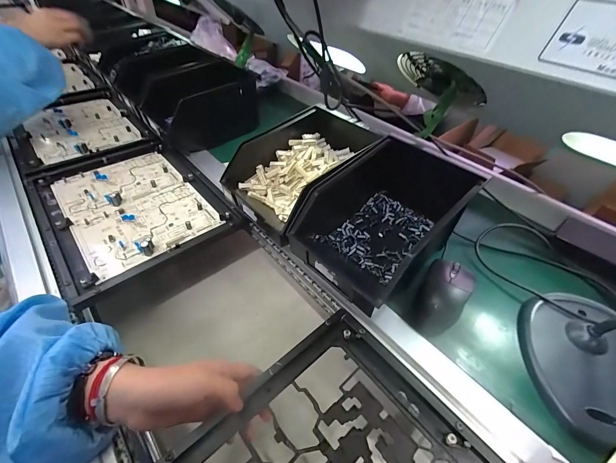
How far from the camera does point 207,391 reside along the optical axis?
0.260 metres

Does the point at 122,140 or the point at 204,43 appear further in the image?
the point at 204,43

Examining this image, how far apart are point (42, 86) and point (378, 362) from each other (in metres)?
0.800

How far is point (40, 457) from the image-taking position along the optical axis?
0.693ft

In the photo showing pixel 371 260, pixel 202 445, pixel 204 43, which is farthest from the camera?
pixel 204 43

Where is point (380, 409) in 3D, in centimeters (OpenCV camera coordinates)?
(7.8, 19.1, 30.6)

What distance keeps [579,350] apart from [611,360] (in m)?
0.028

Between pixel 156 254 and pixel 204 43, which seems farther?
pixel 204 43

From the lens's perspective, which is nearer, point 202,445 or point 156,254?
point 202,445

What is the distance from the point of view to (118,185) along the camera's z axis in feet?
1.777

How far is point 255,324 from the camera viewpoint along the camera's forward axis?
1.548 feet

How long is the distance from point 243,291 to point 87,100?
0.749 meters

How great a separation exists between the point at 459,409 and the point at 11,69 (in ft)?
3.076

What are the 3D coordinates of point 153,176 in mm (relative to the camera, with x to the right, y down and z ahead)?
(-312, -110, 574)

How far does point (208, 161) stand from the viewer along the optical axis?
60.6 centimetres

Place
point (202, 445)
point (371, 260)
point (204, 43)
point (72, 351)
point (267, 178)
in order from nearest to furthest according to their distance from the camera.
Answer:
1. point (72, 351)
2. point (202, 445)
3. point (371, 260)
4. point (267, 178)
5. point (204, 43)

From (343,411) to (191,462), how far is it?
15.2 cm

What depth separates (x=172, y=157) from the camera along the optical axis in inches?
23.76

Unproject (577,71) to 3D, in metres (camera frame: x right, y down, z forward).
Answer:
(0.208, -0.123, 0.220)

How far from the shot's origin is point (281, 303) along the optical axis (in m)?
0.491

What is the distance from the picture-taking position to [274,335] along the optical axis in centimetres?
45.6

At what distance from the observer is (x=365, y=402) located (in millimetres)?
309

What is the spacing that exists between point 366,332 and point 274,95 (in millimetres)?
724
